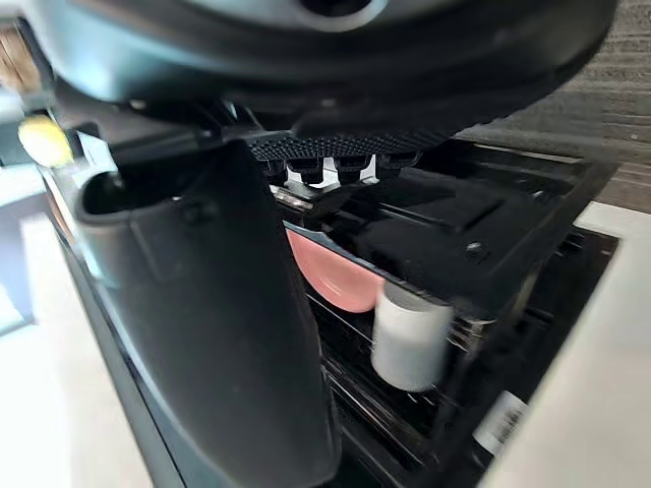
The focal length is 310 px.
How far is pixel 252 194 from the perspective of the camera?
0.061 m

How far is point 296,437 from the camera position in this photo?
7.0cm

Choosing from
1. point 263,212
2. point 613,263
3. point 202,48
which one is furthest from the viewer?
point 613,263

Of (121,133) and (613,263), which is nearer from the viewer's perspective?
(121,133)

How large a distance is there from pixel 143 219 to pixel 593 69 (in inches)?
27.37

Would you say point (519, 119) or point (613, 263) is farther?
point (519, 119)

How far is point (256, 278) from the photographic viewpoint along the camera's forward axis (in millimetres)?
62

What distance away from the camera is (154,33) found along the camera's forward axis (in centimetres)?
3.9

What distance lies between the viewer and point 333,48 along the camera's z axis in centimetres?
4.1

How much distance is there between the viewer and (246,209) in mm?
60

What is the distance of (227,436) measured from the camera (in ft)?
0.210

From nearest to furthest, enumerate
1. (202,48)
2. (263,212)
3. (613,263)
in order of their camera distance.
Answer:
1. (202,48)
2. (263,212)
3. (613,263)

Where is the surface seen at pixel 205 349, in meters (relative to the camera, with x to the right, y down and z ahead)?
(-0.024, 0.019, 0.059)

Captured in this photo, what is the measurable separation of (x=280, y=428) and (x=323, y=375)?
0.053 ft

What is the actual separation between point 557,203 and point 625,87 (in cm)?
51.0

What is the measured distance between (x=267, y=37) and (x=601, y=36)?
50mm

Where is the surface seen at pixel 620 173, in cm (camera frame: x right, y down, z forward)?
(49.7, -13.1, 51.8)

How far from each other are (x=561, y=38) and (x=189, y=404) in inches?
3.35

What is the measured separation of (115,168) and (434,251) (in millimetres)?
133

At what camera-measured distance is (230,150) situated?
57 millimetres

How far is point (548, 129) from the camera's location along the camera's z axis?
57.0cm

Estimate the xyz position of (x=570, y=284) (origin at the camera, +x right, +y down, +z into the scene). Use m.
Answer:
(0.288, 0.041, 0.368)

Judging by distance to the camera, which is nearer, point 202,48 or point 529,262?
point 202,48
